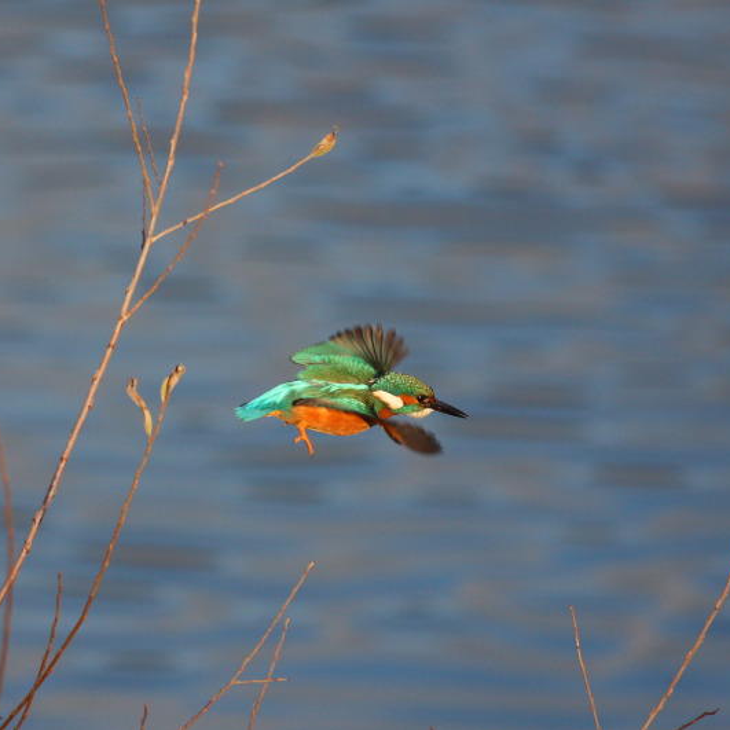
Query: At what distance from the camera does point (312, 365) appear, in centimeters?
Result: 136.2 cm
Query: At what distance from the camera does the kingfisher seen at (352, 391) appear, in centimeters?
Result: 129.0 cm
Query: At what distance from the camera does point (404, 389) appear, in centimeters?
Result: 130.6 cm
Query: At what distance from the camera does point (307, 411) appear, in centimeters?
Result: 123.4 cm
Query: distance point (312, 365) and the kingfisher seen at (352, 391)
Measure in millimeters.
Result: 78 mm
